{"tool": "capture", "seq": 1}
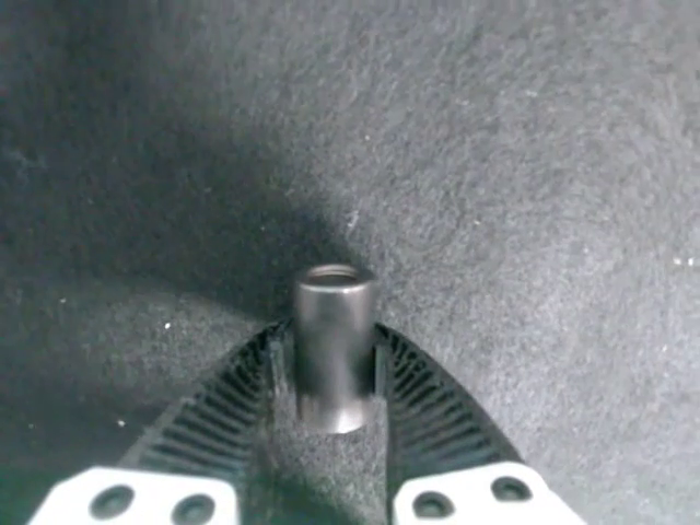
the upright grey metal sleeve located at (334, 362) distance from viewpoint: 115 mm
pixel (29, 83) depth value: 124 mm
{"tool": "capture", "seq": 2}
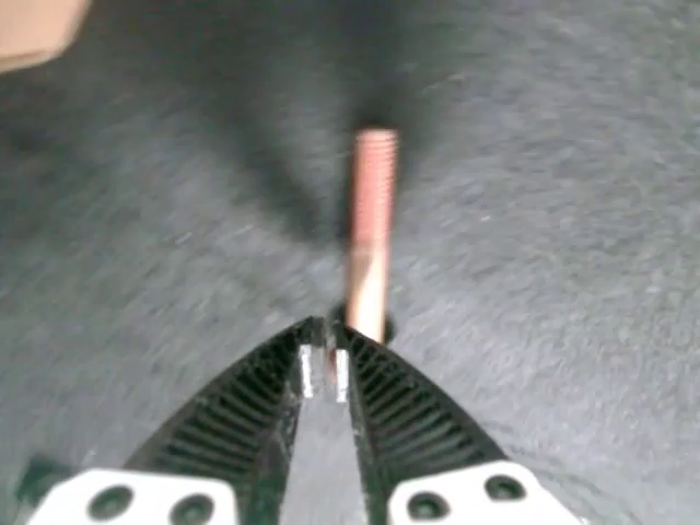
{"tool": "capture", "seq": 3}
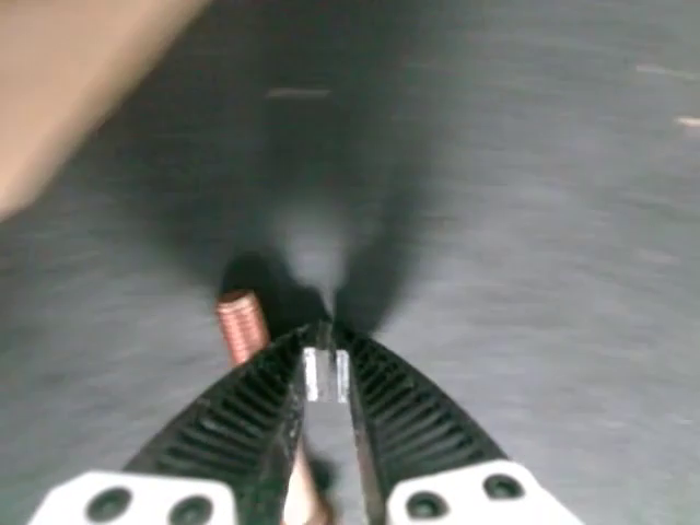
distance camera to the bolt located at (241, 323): 124 mm
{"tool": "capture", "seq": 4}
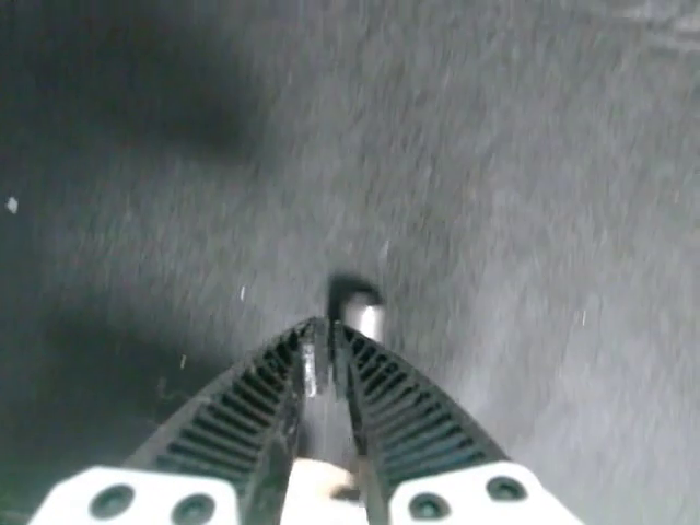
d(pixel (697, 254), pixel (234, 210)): 187 mm
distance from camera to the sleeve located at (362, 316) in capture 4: 197 mm
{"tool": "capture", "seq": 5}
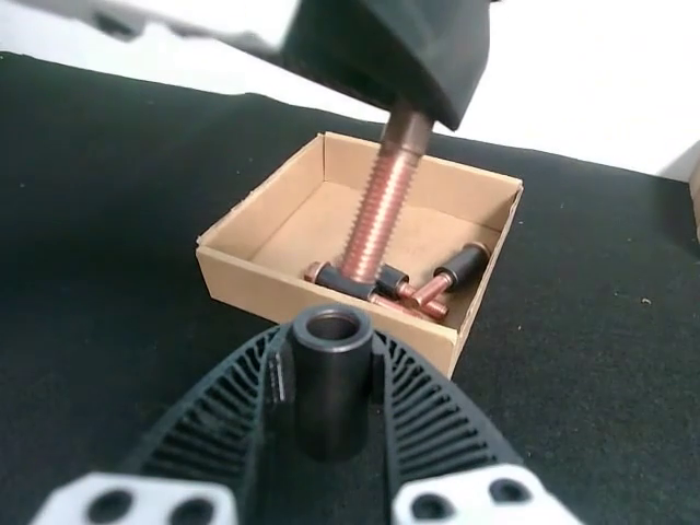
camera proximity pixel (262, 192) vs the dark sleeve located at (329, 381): the dark sleeve located at (329, 381)
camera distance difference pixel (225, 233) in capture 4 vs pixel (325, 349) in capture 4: 67 mm
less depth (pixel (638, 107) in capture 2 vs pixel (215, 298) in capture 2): pixel (638, 107) in capture 2
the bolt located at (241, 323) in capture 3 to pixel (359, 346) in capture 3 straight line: 30 mm
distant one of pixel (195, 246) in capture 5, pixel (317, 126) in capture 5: pixel (317, 126) in capture 5
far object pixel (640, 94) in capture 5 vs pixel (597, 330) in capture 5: pixel (640, 94) in capture 5
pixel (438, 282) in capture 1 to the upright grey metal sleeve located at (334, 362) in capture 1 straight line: 38 mm
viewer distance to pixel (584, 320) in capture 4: 201 mm
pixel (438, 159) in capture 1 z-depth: 127 mm
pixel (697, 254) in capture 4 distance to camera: 204 mm
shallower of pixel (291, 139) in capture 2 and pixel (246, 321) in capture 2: pixel (291, 139) in capture 2
